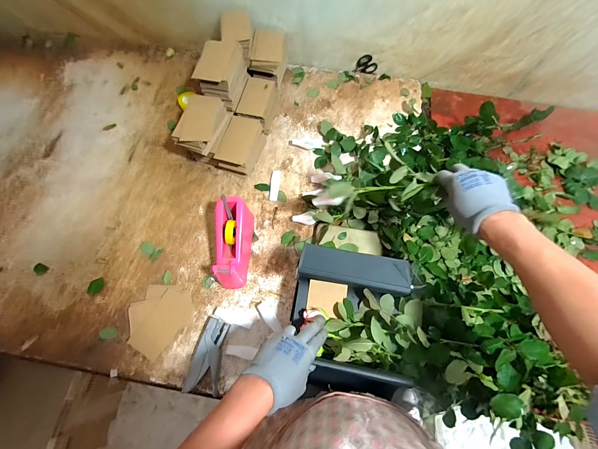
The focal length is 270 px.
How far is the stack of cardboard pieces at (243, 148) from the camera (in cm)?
75.1
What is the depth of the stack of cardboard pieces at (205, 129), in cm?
72.2
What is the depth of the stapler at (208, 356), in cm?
57.8
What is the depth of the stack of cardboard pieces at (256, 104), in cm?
80.3
